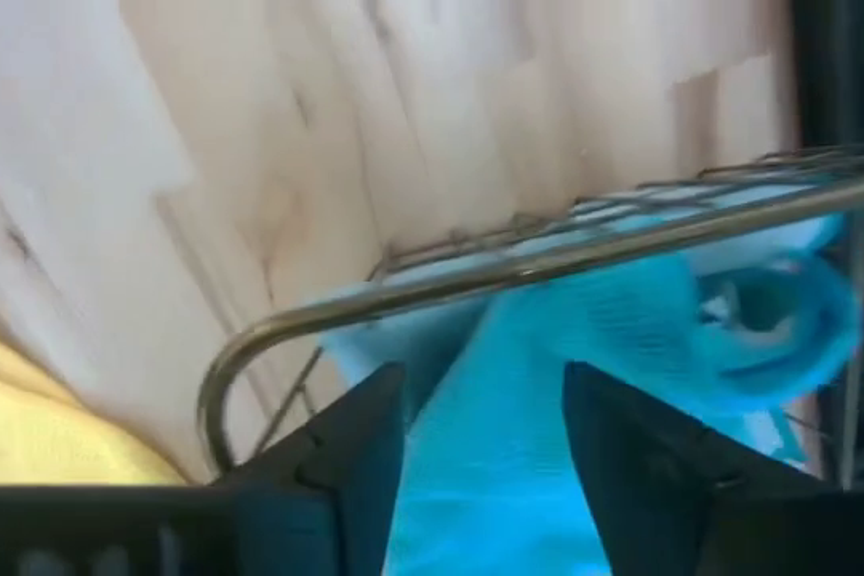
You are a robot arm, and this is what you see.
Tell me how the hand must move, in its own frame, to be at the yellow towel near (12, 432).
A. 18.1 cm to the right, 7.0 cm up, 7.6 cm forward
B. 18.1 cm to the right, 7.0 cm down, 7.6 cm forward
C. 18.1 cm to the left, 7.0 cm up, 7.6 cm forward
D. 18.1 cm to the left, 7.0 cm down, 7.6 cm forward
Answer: D
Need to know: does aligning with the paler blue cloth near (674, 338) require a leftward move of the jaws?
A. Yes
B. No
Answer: B
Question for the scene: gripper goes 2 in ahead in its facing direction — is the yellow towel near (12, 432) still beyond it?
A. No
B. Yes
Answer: B
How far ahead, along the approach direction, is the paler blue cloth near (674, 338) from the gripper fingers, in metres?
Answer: 0.014 m
